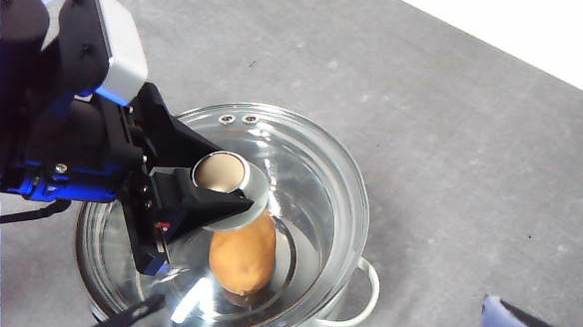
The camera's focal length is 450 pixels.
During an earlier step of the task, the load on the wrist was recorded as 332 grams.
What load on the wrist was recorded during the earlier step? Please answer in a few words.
332 grams
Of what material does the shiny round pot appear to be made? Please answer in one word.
Metal
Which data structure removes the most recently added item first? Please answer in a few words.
A stack
What left-right shift would put the TCP in line with the potato at (242, 253) (meters)? Format: JSON Count right as positive.
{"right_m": -0.077}
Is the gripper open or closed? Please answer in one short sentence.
The gripper is closed around a pale cylindrical object.
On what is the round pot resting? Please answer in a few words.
On a grey surface
How far does the hand need to go straight ahead to be even with the potato at (242, 253) (meters)? Format: JSON
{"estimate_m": 0.256}
